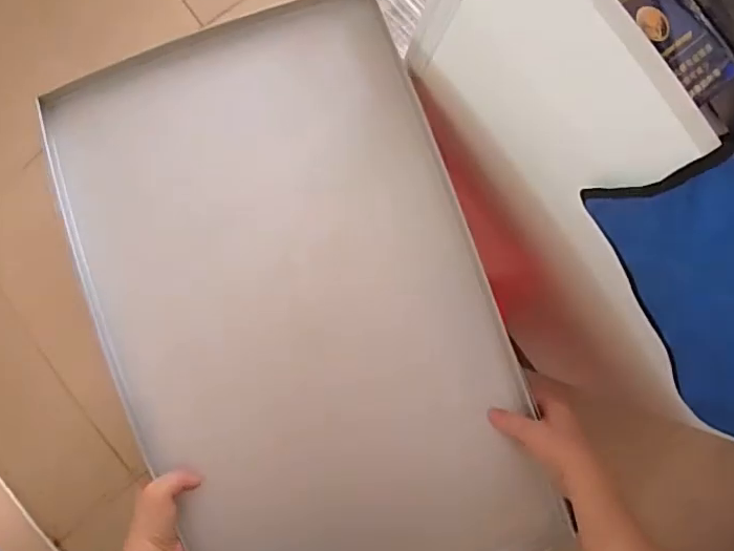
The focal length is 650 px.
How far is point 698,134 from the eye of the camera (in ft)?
1.009

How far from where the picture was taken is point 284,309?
23.24 inches

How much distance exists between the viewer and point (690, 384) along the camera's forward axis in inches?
18.88

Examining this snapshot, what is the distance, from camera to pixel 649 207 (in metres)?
0.377

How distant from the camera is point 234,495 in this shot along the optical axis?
1.843 ft

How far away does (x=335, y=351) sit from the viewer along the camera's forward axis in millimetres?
591

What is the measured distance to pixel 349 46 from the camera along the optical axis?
0.604m

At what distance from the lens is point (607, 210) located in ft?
1.420

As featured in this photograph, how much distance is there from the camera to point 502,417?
597mm
